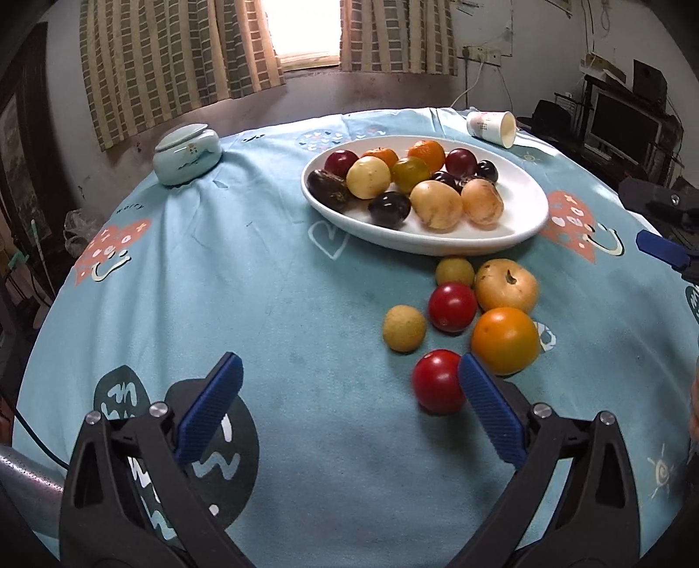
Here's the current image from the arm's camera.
Q1. Say the depth of the tan apple-like fruit @ x=507, y=284. (Unit: inches) A rough figure will do. Just the number.
A1. 6

Q2. For this image, determine the depth of the lidded pale green jar @ x=187, y=160. (Unit: inches) A rough figure will do. Just the number.
A2. 14

Q3. How far from the camera would you say the orange fruit @ x=506, y=340 is in inches? A rough figure will do. Just the number.
A3. 5

Q4. Report the depth value at the red tomato @ x=437, y=380. (Unit: inches) A rough figure will do. Just the number.
A4. 4

Q5. Is the paper cup @ x=492, y=126 or is the surface at x=420, y=101 the farther one from the camera?
A5. surface at x=420, y=101

Q6. In terms of distance to the camera, which is greater: the surface at x=237, y=115 or the light blue patterned cloth @ x=284, y=306?
A6. surface at x=237, y=115

Q7. What distance is the surface at x=337, y=118 from the camera at in inches? A rough figure will do. Just the number.
A7. 20

Q8. Say which is more distant from the camera: the surface at x=493, y=227 or the surface at x=341, y=469.
A8. surface at x=493, y=227

